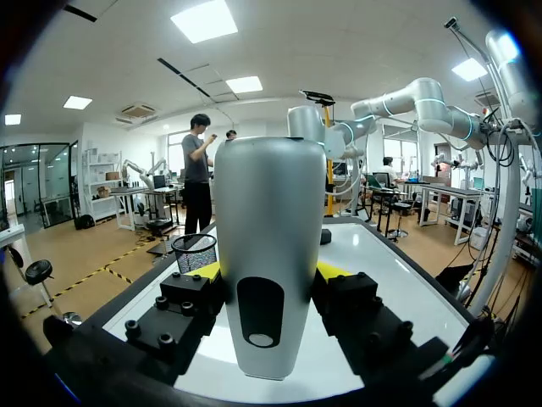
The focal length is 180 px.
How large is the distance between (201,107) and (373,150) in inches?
200.49

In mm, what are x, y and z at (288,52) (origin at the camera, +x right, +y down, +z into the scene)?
(244, -2028, 1875)

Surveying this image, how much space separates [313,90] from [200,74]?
2284 millimetres

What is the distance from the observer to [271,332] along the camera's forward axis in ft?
0.263

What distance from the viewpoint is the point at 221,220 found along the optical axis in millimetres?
82

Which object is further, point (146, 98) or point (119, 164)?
point (119, 164)

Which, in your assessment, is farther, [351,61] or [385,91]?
[385,91]

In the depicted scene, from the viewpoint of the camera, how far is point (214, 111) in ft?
13.300

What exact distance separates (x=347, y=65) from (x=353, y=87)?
0.893 meters

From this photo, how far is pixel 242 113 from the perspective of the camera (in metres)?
4.451

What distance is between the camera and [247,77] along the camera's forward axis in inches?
102.65

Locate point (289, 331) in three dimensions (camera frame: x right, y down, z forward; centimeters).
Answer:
(1.1, 8.1, 8.5)

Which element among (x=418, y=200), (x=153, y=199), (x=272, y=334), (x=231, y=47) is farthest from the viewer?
(x=418, y=200)

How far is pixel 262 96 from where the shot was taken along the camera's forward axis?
3551 millimetres

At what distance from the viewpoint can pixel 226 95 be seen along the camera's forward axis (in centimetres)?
334.6

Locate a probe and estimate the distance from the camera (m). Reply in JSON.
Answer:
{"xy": [271, 220], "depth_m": 0.073}

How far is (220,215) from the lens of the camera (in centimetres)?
8.1

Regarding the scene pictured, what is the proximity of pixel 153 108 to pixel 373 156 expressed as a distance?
633.8 cm
